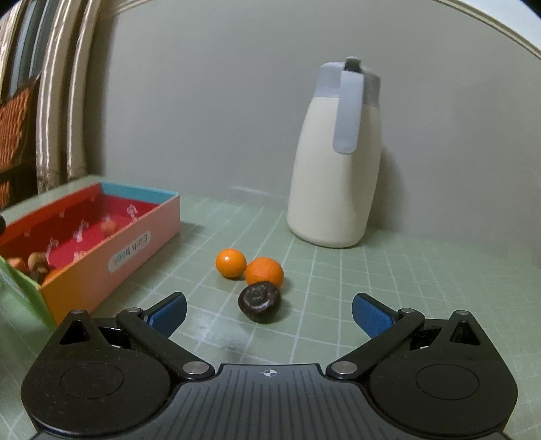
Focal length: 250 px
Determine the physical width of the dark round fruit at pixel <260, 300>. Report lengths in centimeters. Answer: 3.6
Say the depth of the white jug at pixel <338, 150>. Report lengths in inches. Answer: 10.5
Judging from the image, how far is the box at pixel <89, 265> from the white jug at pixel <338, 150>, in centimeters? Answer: 27.8
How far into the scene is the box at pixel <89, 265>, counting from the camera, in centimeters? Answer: 18.1
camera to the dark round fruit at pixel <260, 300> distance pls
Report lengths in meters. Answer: 0.216
